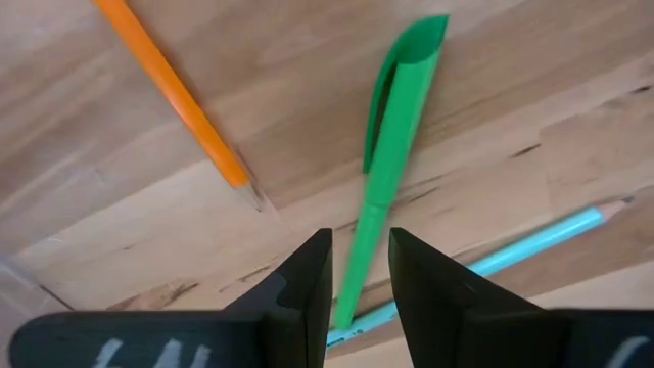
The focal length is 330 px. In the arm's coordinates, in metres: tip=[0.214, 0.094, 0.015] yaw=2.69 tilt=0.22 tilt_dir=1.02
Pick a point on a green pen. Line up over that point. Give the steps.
Green pen: at (393, 153)
Going straight down, the gripper lands at: (362, 203)
Error right in the picture: about 0.010 m
Error up in the picture: about 0.021 m
Picture right, in the arm's axes = (cos(yaw), sin(yaw)) = (cos(2.69), sin(2.69)) = (-0.900, 0.436)
Picture up, in the arm's axes = (-sin(yaw), cos(yaw)) = (-0.436, -0.900)
Move = error right * picture right + error up * picture up = 0.010 * (-0.900, 0.436) + 0.021 * (-0.436, -0.900) = (-0.018, -0.015) m
Target = tip + move = (0.214, 0.094) + (-0.018, -0.015) = (0.196, 0.079) m
Distance to move = sqrt((-0.018)^2 + (-0.015)^2) = 0.023 m
Lined up before moving (within 0.02 m)? 0.023 >= 0.02, so no
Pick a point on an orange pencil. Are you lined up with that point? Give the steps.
Orange pencil: at (175, 97)
Going straight down, the gripper lands at: (362, 203)
Error right in the picture: about -0.063 m
Error up in the picture: about 0.040 m
Picture right, in the arm's axes = (cos(yaw), sin(yaw)) = (cos(2.69), sin(2.69)) = (-0.900, 0.436)
Picture up, in the arm's axes = (-sin(yaw), cos(yaw)) = (-0.436, -0.900)
Move = error right * picture right + error up * picture up = -0.063 * (-0.900, 0.436) + 0.040 * (-0.436, -0.900) = (0.039, -0.063) m
Target = tip + move = (0.214, 0.094) + (0.039, -0.063) = (0.253, 0.031) m
Distance to move = sqrt(0.039^2 + (-0.063)^2) = 0.074 m
Lined up (within 0.02 m)? 0.074 >= 0.02, so no
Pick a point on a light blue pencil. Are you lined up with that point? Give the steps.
Light blue pencil: at (531, 245)
Going straight down, the gripper lands at: (362, 203)
Error right in the picture: about 0.074 m
Error up in the picture: about -0.025 m
Picture right, in the arm's axes = (cos(yaw), sin(yaw)) = (cos(2.69), sin(2.69)) = (-0.900, 0.436)
Picture up, in the arm's axes = (-sin(yaw), cos(yaw)) = (-0.436, -0.900)
Move = error right * picture right + error up * picture up = 0.074 * (-0.900, 0.436) + (-0.025) * (-0.436, -0.900) = (-0.056, 0.055) m
Target = tip + move = (0.214, 0.094) + (-0.056, 0.055) = (0.158, 0.149) m
Distance to move = sqrt((-0.056)^2 + 0.055^2) = 0.078 m
Lined up (within 0.02 m)? 0.078 >= 0.02, so no
